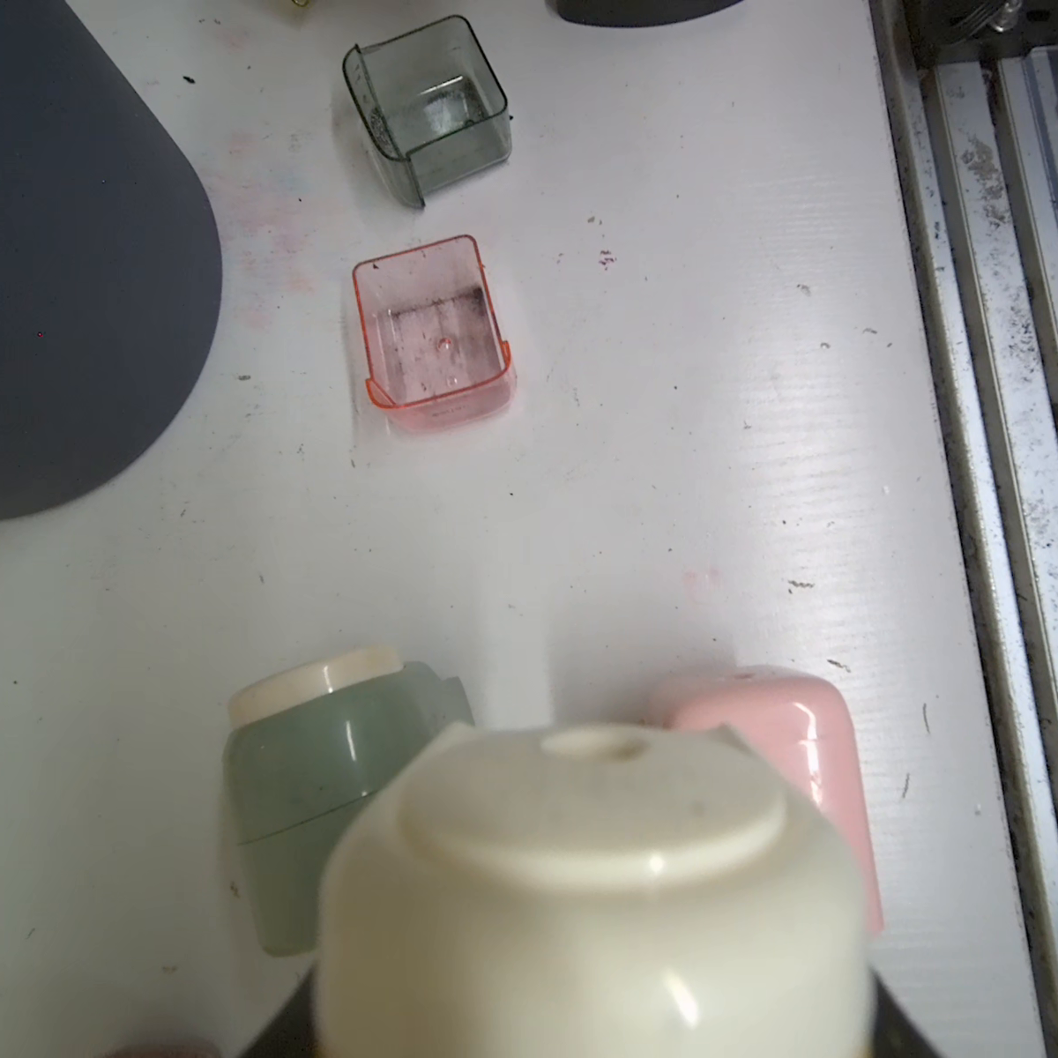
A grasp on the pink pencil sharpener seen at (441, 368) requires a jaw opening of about 5.8 cm.
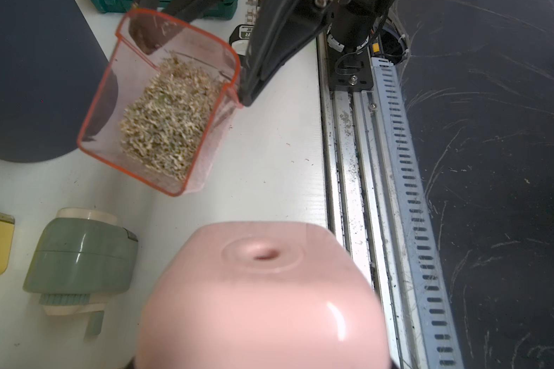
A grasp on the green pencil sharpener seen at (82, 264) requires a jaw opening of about 8.8 cm.
